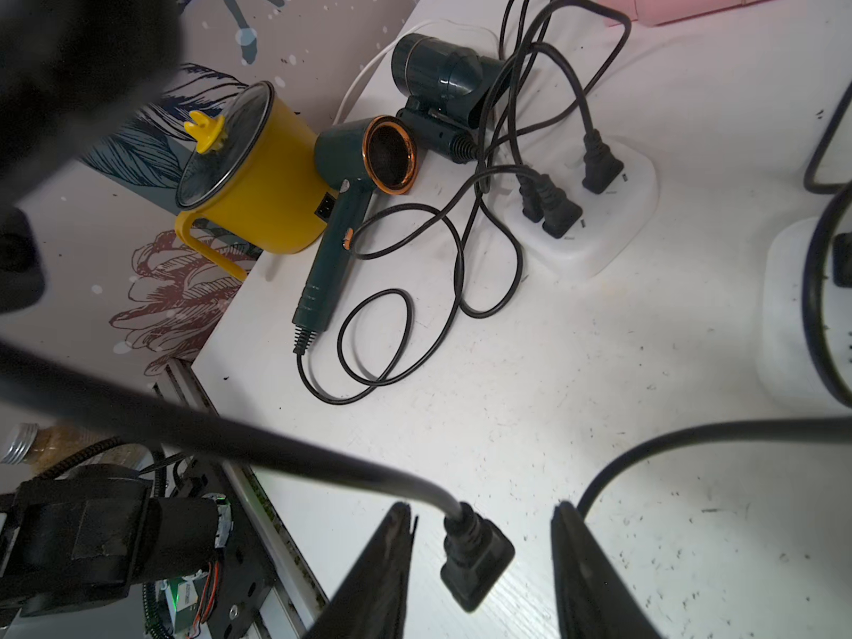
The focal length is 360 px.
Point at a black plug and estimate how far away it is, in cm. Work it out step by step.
Pixel: (477, 547)
Edge pixels: (445, 584), (491, 522)
Size in pixels = √((491 - 445)² + (584 - 522)²) = 77 px
Physical size ≈ 2.2 cm
Distance from the camera = focal length · physical size / size in pixels = 360 · 2.2 / 77 = 10.3 cm
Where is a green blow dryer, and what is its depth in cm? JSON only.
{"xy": [367, 158], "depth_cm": 37.5}
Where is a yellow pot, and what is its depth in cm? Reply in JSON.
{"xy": [254, 185], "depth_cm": 39.1}
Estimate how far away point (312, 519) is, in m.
0.319
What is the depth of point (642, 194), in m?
0.247
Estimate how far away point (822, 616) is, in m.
0.163
